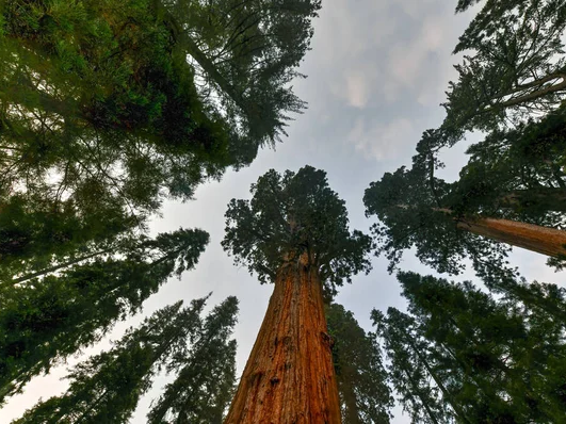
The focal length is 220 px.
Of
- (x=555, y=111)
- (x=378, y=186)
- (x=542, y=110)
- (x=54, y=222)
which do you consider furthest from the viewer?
(x=378, y=186)

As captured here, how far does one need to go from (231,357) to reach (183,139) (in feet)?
52.0

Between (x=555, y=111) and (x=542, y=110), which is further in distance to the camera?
(x=542, y=110)

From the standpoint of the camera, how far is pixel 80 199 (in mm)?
4867

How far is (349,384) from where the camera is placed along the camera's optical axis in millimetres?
10992

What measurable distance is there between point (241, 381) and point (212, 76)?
8.15 metres

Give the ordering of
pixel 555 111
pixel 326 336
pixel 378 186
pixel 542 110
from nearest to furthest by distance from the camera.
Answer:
pixel 326 336 → pixel 555 111 → pixel 542 110 → pixel 378 186

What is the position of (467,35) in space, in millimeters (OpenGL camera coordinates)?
(7143, 6791, -7861)

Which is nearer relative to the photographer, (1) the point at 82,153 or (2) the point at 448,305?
(1) the point at 82,153

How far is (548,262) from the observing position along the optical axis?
26.6 feet

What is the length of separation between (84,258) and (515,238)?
1865 centimetres

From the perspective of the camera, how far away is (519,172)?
7.16 metres

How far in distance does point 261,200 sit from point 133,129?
18.5 feet

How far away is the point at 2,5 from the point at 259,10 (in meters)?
6.46

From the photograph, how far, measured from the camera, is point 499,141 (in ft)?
29.3

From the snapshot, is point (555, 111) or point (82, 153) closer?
point (82, 153)

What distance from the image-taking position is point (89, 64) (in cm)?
305

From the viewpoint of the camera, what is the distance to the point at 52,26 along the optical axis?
236 centimetres

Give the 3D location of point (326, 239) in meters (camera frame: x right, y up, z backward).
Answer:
(1.36, -0.82, -6.43)

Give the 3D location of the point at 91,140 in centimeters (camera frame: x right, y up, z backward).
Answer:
(-349, 132, -419)

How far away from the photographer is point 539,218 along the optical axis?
352 inches

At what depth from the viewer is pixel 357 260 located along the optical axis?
24.2 feet

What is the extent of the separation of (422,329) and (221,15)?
15447 millimetres
